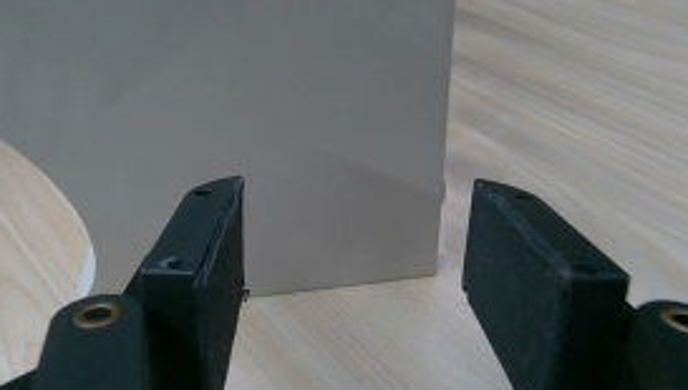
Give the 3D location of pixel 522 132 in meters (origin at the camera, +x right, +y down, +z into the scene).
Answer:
(0.079, -0.028, 0.250)

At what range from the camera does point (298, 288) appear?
20.0 cm

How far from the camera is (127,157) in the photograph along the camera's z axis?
0.488ft

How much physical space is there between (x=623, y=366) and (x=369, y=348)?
0.119 meters

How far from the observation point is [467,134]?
251mm

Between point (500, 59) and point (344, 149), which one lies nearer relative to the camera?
point (344, 149)

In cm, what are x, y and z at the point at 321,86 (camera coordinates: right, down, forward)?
(-0.6, -2.9, 14.5)

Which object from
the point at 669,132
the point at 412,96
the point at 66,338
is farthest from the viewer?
the point at 669,132

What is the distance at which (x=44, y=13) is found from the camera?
0.118 meters

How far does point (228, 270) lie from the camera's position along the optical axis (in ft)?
0.276

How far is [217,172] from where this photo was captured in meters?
0.158

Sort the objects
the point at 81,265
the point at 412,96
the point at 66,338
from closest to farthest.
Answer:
the point at 66,338
the point at 412,96
the point at 81,265

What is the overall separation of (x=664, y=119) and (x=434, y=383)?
0.161m

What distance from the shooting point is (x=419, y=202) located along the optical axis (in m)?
0.178

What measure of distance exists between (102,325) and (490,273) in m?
0.063

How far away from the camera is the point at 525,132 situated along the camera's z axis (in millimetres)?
250

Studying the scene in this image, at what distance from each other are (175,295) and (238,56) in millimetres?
82

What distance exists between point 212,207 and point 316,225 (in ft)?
0.304

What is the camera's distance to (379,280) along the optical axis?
20.2 cm

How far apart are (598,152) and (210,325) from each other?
0.209 meters

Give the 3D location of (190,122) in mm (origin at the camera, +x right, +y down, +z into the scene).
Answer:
(-42, -20, 145)

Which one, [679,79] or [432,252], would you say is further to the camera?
[679,79]

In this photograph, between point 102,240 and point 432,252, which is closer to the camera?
point 102,240
